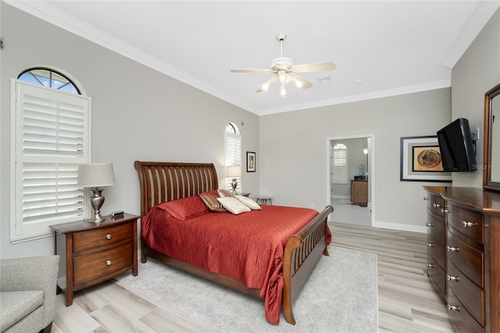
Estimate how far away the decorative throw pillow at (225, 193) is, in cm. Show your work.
Edge pixels: (217, 193), (233, 192)
Physical size ≈ 27.8 cm
Size in the image = √((233 − 217)² + (193 − 192)²) = 16 px
Focal length ≈ 210 px
Distance from the camera = focal length × physical size / size in the image = 210 × 27.8 / 16 = 364.9 cm
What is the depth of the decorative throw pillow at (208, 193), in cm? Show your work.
Edge pixels: (198, 194), (218, 195)
Physical size ≈ 33.8 cm
Size in the image = √((218 − 198)² + (195 − 194)²) = 20 px
Distance from the camera = focal length × physical size / size in the image = 210 × 33.8 / 20 = 354.9 cm
